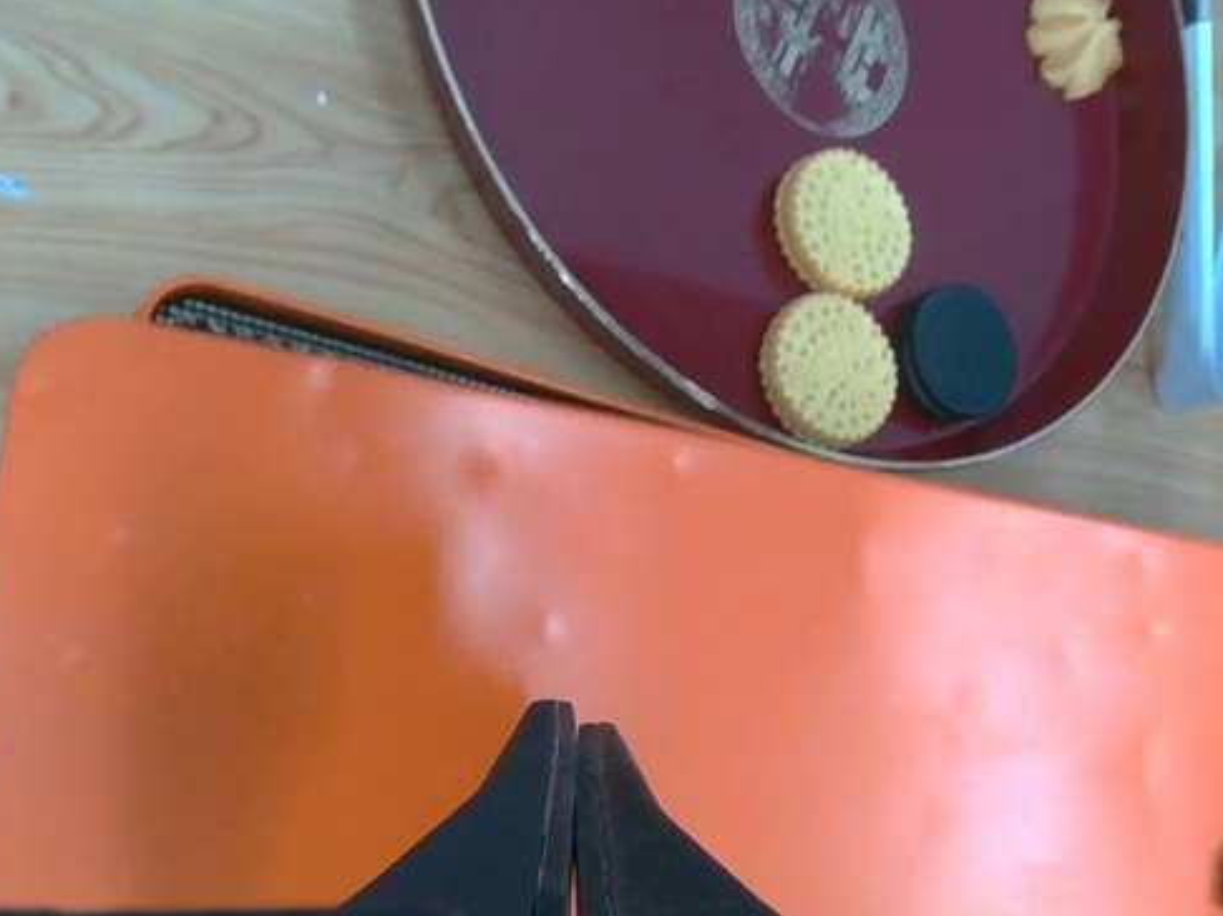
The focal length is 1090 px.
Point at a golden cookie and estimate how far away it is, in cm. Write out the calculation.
Location: (829, 373)
Edges: (809, 296), (847, 447)
Size in pixels = sqrt((847 - 809)^2 + (447 - 296)^2) = 156 px
True size: about 4.8 cm
Depth = focal length * true size / size in pixels = 1090 * 4.8 / 156 = 33.5 cm
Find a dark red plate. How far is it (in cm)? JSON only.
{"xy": [635, 101], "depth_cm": 32.5}
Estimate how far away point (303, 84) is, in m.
0.286
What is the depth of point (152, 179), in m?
0.268
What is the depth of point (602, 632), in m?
0.182
